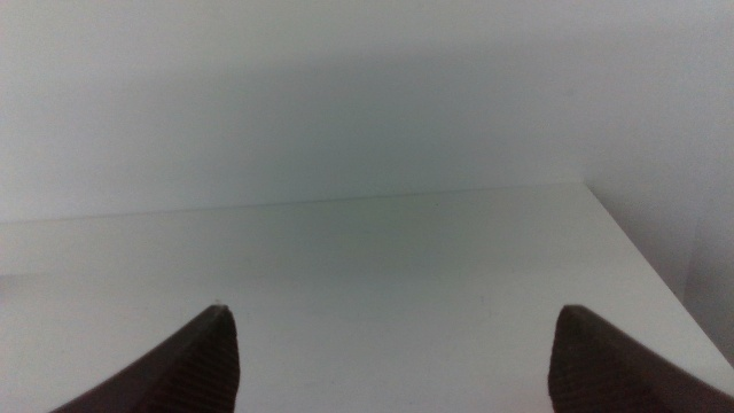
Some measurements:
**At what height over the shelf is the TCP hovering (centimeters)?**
19.0 cm.

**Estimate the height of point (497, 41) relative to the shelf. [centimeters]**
17.0 cm.

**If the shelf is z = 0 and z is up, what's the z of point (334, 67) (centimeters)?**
15.4 cm.

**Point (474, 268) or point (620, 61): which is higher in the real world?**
Point (620, 61).

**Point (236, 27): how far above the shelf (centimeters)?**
20.3 cm.

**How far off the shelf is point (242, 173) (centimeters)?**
3.2 cm.

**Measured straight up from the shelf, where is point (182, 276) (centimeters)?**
0.0 cm.

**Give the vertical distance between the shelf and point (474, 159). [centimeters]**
3.5 cm.

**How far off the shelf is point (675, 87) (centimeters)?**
10.9 cm.

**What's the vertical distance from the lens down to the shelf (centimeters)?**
27.2 cm.

